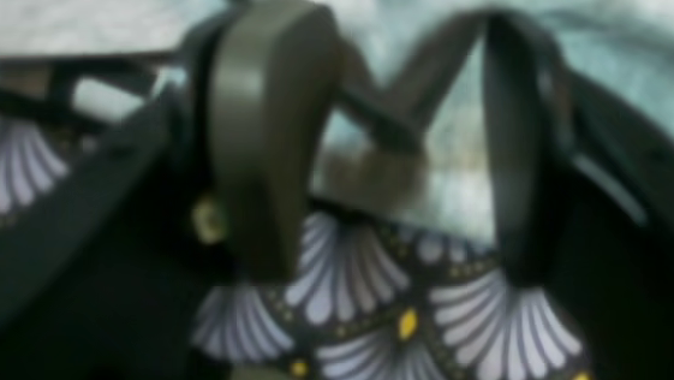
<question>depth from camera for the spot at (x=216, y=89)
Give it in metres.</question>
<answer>Around 0.080 metres</answer>
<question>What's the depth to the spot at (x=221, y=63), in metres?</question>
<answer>Around 0.081 metres</answer>
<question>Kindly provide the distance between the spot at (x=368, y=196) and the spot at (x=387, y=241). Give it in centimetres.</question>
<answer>Around 1.2 centimetres</answer>
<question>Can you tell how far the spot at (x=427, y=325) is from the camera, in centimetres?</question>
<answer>Around 14.3 centimetres</answer>
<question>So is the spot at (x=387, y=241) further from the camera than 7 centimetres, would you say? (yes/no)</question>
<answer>Yes</answer>
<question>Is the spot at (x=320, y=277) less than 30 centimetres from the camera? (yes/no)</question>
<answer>Yes</answer>
